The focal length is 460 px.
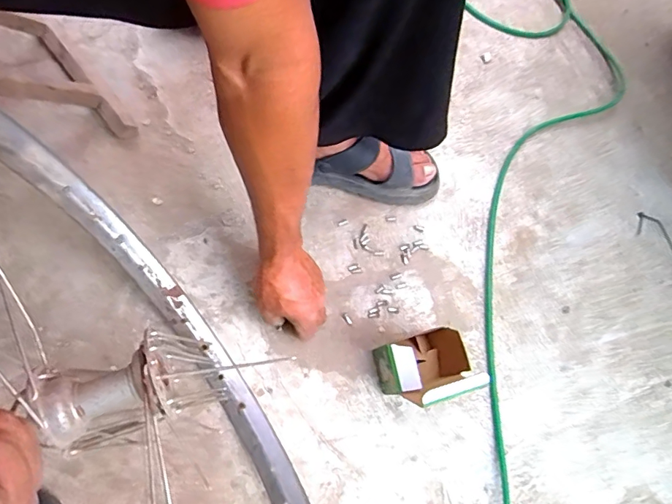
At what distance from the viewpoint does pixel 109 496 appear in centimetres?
51.8

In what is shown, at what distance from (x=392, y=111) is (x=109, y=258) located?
0.423 metres

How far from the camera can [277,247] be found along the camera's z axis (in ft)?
1.562

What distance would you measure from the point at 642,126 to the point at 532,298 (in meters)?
0.511

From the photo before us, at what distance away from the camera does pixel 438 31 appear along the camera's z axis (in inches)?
16.18

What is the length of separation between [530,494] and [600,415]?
156 millimetres

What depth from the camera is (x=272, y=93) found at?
1.101ft

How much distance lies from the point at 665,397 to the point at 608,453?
0.447 feet

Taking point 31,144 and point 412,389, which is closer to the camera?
point 31,144

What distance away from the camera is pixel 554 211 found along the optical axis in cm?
77.2

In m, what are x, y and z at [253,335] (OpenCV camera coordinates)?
(-0.110, 0.111, 0.603)

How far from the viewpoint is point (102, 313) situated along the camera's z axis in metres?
0.592

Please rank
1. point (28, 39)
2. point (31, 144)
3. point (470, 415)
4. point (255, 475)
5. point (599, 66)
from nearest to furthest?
point (31, 144) → point (255, 475) → point (470, 415) → point (28, 39) → point (599, 66)

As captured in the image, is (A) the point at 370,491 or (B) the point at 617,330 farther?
(B) the point at 617,330

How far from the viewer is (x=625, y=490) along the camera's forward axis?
0.638 meters

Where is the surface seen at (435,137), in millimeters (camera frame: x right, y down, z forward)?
(120, -138, 560)

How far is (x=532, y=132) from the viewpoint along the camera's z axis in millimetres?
836

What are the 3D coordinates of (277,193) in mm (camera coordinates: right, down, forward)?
(-54, -54, 416)

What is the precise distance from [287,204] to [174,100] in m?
0.387

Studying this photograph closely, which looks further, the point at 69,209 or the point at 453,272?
the point at 453,272

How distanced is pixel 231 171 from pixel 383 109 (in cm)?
27.0

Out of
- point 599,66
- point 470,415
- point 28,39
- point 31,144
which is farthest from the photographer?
point 599,66

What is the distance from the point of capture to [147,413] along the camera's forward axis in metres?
0.279
